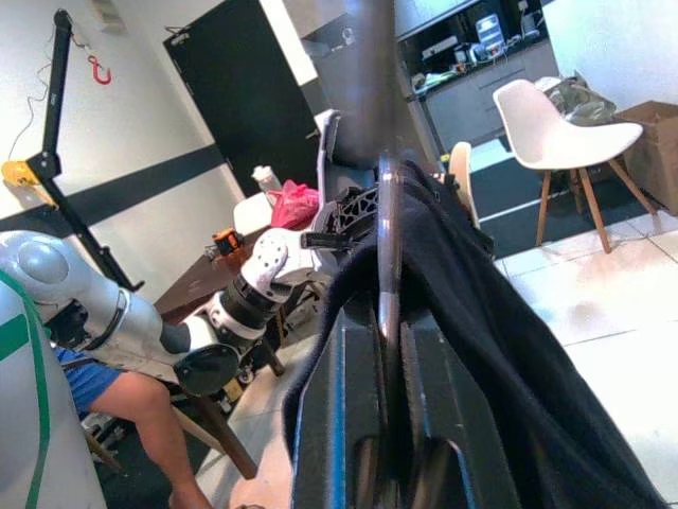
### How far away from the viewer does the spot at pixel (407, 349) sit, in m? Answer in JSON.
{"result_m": 0.077}

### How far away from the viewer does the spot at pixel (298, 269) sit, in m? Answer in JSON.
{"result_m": 0.378}

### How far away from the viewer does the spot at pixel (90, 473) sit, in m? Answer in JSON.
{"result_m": 0.355}

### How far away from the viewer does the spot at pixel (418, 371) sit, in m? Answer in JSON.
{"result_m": 0.071}

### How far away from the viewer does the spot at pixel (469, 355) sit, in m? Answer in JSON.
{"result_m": 0.094}

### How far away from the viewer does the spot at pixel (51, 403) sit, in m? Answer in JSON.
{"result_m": 0.320}

